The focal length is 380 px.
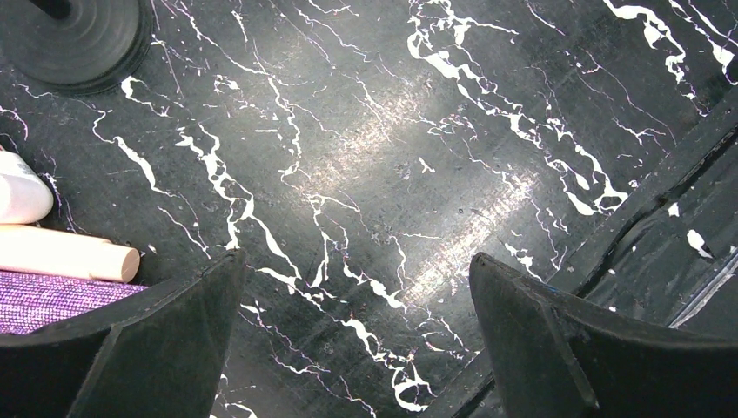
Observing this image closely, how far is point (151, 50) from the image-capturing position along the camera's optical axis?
29.2 cm

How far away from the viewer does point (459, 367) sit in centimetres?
28.8

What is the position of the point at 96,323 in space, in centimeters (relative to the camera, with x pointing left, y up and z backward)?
(5.4, -2.3, -7.6)

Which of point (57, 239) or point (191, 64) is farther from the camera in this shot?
point (191, 64)

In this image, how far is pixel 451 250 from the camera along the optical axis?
293 mm

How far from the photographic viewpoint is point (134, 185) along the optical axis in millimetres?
286

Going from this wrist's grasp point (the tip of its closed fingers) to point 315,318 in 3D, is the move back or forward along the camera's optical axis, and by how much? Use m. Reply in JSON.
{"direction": "forward", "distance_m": 0.136}

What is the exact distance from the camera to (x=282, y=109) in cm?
29.4

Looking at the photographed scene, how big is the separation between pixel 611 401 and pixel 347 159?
246mm

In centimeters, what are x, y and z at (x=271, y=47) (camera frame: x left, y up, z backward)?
(7.2, 13.1, -29.7)

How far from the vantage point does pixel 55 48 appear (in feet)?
0.908

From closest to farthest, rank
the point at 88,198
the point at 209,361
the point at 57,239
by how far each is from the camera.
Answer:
1. the point at 209,361
2. the point at 57,239
3. the point at 88,198

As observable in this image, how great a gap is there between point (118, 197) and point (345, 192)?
174mm

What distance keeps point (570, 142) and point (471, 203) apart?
0.317 feet

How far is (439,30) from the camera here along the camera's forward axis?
0.303 meters

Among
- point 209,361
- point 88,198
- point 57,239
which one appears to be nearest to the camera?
point 209,361

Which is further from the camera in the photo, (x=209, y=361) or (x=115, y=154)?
(x=115, y=154)

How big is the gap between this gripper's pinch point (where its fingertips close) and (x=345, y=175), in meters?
0.151

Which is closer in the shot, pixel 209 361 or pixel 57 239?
pixel 209 361

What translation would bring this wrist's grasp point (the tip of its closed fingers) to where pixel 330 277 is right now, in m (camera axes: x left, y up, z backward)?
(0.022, -0.032, -0.138)

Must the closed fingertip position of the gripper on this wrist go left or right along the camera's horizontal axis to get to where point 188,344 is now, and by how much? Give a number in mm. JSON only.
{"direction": "left", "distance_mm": 45}

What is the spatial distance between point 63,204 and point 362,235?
0.750 feet

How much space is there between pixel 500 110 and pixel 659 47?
5.81 inches

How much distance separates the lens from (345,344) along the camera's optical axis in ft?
0.936

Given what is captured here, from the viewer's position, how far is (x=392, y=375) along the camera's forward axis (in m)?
0.286

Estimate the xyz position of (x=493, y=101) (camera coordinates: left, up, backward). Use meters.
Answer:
(-0.106, 0.089, -0.301)

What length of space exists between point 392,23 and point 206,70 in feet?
0.500
